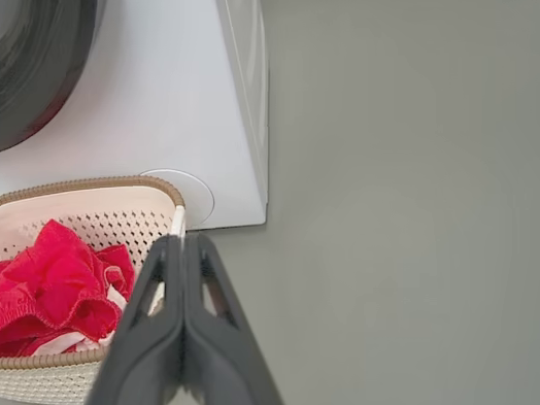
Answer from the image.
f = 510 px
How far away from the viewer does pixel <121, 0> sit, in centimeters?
The estimated depth of pixel <121, 0> from the camera is 40.4 centimeters.
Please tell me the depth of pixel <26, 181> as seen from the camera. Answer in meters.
The range from the camera to pixel <26, 181> is 0.563 meters.
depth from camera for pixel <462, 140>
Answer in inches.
From the lens, pixel <462, 140> is about 26.8 inches away.
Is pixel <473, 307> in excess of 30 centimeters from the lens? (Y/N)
Y
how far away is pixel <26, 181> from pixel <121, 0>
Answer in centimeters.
In the real scene, pixel <121, 0> and pixel <26, 181> are separated by 27.3 centimeters, point to point.
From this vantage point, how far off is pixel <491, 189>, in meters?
Pixel <491, 189> sits 0.619 meters from the camera.
